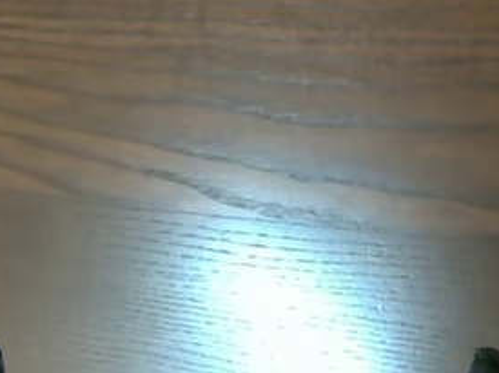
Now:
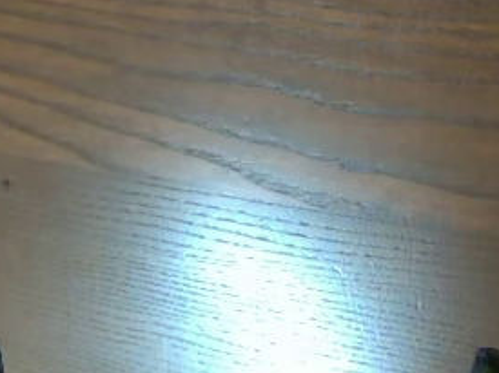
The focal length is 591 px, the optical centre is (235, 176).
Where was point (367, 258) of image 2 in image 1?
[325, 264]
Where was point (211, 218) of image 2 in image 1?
[174, 234]
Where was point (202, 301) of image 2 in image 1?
[173, 316]
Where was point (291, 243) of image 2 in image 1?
[252, 254]
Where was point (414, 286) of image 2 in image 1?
[372, 289]
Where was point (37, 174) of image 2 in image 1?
[9, 203]
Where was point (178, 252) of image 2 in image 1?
[146, 270]
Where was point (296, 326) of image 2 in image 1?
[264, 335]
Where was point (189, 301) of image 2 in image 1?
[161, 317]
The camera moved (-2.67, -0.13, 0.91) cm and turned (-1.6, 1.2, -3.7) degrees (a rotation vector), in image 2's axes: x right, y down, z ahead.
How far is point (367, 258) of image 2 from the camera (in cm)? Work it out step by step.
Same point in image 1: (325, 264)
Lens distortion: small
With the camera's turn undone = (325, 264) rotated by (1.6, -1.2, 3.7) degrees = (307, 252)
Disparity in x = 307 - 367 = -60 px
Pixels from centre = 307 - 235 = 72 px
Depth = (focal length * move right - pixels from centre * move ahead) / disparity = (591 * (-2.67) - 72 * 0.91) / (-60) = (-1577.97 - 65.52) / (-60) = -1643.49 / (-60) = 27.4 cm
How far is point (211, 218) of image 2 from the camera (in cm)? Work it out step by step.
Same point in image 1: (174, 234)
Lens distortion: small
With the camera's turn undone = (174, 234) rotated by (1.6, -1.2, 3.7) degrees = (159, 213)
Disparity in x = 159 - 211 = -52 px
Pixels from centre = 159 - 235 = -76 px
Depth = (focal length * move right - pixels from centre * move ahead) / disparity = (591 * (-2.67) - (-76) * 0.91) / (-52) = (-1577.97 - (-69.16)) / (-52) = -1508.81 / (-52) = 29.0 cm
